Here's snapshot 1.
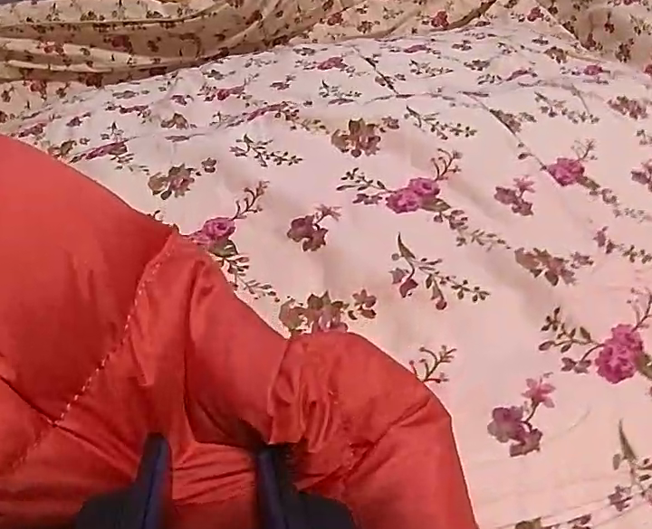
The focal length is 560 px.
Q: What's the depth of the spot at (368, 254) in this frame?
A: Approximately 23.5 centimeters
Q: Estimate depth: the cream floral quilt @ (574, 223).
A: Approximately 24.3 centimeters
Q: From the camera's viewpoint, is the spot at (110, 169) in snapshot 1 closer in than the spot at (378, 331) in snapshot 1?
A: No
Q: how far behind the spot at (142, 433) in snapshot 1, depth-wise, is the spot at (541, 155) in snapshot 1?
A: Approximately 17.4 centimeters
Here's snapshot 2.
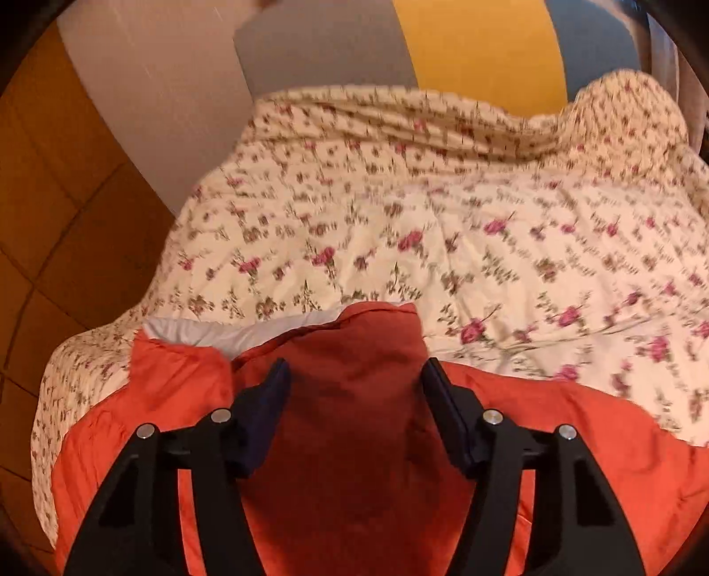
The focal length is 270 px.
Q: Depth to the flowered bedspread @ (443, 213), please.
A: Approximately 28.9 centimeters
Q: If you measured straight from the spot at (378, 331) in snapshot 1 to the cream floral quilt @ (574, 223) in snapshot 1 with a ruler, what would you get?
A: Approximately 11.4 centimeters
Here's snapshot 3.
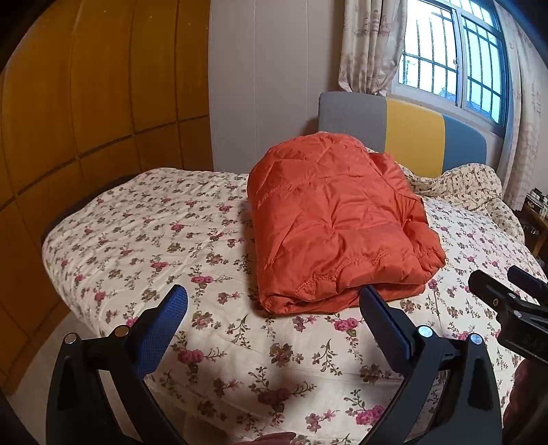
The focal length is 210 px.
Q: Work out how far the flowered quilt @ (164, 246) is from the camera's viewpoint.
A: Approximately 35.3 centimeters
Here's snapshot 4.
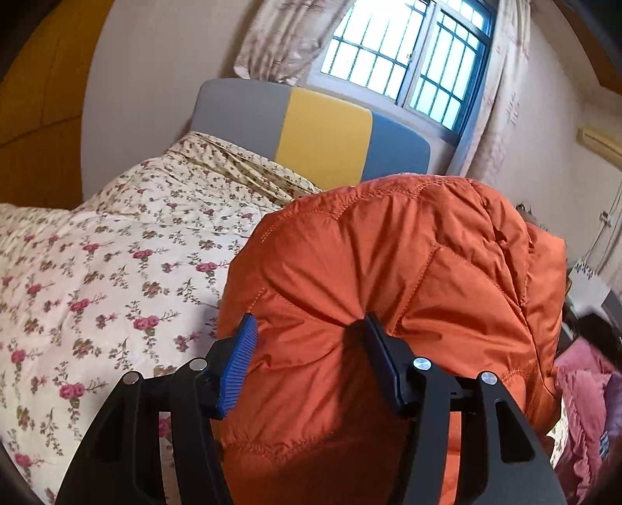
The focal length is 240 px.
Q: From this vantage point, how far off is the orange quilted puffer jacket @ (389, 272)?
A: Approximately 12.2 centimeters
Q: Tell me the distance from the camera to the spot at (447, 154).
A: Approximately 127.7 centimeters
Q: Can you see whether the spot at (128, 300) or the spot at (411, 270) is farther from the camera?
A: The spot at (128, 300)
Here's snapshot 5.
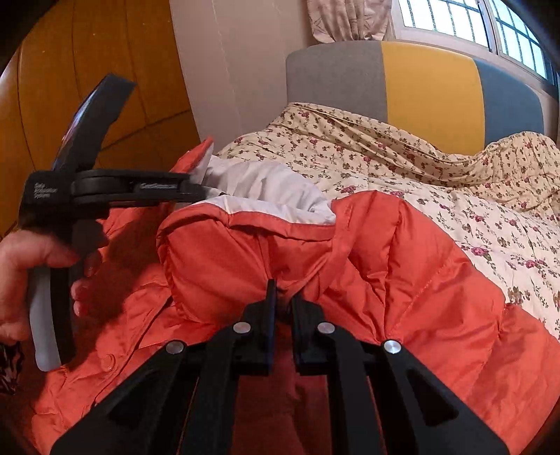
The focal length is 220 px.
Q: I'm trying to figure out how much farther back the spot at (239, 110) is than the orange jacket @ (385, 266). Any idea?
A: Approximately 105.2 centimeters
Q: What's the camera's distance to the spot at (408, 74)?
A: Approximately 46.7 centimeters
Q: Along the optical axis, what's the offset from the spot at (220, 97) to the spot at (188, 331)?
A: Approximately -105.4 centimeters
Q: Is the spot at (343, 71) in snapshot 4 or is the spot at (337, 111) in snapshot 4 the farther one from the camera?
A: The spot at (343, 71) in snapshot 4
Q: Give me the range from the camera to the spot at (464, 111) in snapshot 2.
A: Approximately 40.2 centimeters
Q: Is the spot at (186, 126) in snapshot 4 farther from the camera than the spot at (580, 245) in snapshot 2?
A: Yes
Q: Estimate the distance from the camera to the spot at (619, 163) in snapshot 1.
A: Approximately 27.7 centimeters
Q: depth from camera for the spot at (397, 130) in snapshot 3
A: Approximately 90.7 centimeters
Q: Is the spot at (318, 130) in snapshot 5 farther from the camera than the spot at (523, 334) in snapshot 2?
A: Yes
